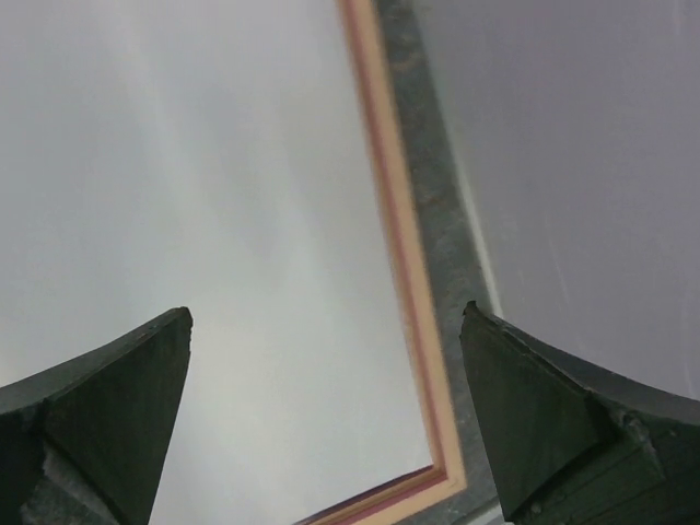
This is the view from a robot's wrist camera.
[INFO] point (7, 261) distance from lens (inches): 11.1
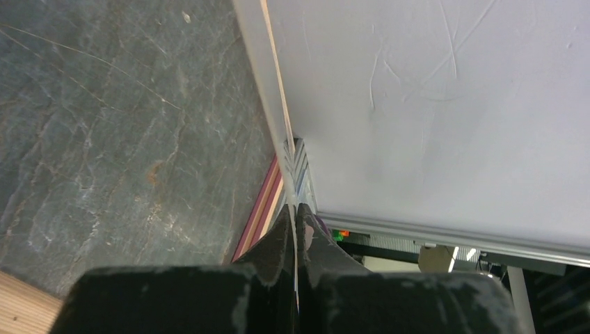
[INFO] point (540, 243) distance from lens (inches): 26.9
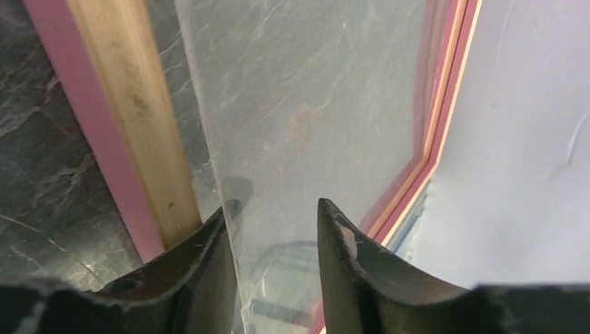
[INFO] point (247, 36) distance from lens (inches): 5.5
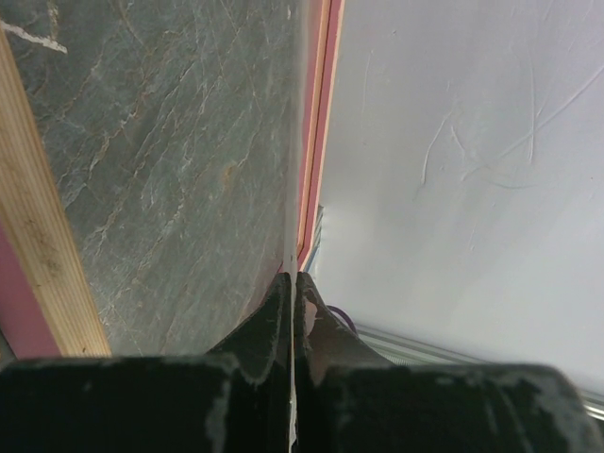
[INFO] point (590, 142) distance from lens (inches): 18.1
